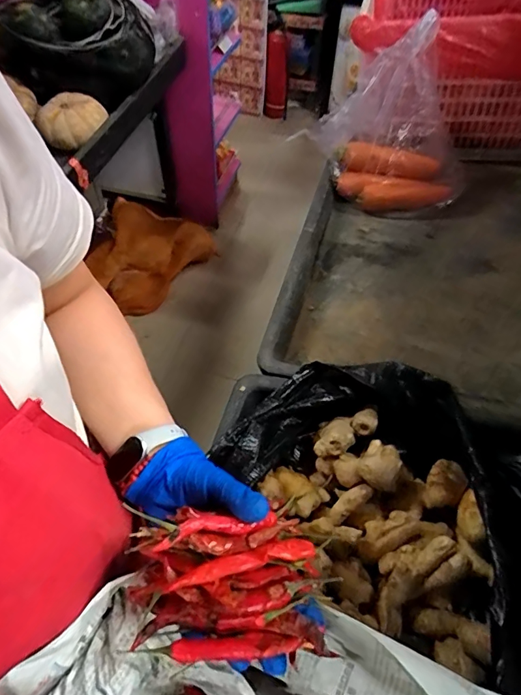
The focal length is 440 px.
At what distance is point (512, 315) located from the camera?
2.475ft

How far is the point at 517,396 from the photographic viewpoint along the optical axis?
0.694 meters

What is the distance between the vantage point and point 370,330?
0.781 meters

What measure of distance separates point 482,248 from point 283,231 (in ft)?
3.132

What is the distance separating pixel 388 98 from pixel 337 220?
0.835 ft

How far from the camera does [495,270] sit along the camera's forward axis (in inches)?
34.55

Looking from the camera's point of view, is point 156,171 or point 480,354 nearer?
point 480,354

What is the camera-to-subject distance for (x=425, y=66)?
0.743 metres

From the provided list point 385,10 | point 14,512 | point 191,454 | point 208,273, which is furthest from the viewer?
point 208,273

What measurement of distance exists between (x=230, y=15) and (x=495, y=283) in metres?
1.178

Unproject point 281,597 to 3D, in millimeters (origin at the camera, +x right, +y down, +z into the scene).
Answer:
(13, 151, 267)

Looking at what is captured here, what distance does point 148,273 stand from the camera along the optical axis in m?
1.689

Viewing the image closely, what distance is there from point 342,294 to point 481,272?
28.8 cm

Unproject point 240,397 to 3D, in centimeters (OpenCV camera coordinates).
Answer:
(-2.9, 7.3, 64.3)

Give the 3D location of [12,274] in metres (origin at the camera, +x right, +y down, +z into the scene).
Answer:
(-0.115, -0.034, 0.204)

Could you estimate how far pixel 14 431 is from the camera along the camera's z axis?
0.652ft

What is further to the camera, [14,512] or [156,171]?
[156,171]

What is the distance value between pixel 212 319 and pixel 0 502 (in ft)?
4.879

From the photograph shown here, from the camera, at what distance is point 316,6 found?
1.751m

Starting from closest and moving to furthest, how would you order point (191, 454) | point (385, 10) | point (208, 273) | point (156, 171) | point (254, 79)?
point (191, 454) < point (385, 10) < point (156, 171) < point (208, 273) < point (254, 79)

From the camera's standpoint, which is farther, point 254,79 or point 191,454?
point 254,79

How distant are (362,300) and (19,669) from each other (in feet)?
2.313

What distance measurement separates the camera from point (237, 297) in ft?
5.624
